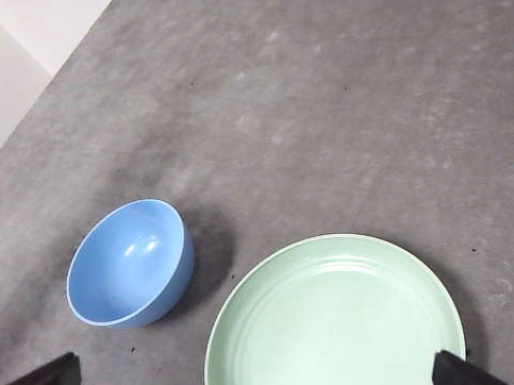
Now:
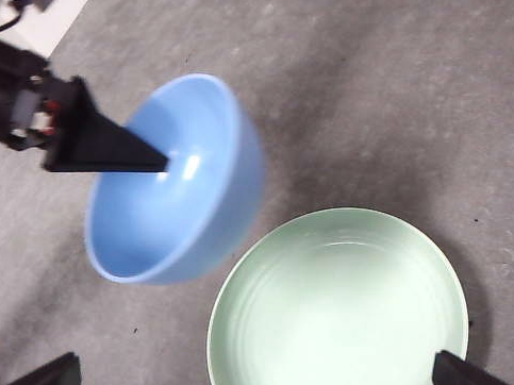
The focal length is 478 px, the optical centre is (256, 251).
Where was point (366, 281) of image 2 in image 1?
[365, 307]
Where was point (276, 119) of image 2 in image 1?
[278, 144]
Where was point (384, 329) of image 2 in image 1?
[382, 355]
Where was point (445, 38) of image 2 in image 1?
[445, 71]
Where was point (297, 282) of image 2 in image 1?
[296, 306]
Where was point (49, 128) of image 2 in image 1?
moved
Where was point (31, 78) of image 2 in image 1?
moved
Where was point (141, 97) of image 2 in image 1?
[145, 117]
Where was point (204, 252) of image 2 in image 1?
moved
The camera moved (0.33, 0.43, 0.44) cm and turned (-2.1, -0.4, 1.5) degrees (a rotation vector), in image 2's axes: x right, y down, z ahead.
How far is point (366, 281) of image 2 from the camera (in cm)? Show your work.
Match in image 1: (365, 307)
Lens distortion: small
With the camera's turn undone = (365, 307) rotated by (2.1, 0.4, -1.5) degrees = (369, 286)
Parallax in y = 286 - 281 = 5 px, too small to triangulate
Estimated depth ~ 38.0 cm
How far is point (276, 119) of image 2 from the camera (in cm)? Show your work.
Match in image 1: (278, 144)
Lens distortion: small
With the camera's turn undone = (278, 144) rotated by (2.1, 0.4, -1.5) degrees = (278, 125)
Parallax in y = 125 - 119 = 6 px, too small to triangulate
Estimated depth ~ 51.1 cm
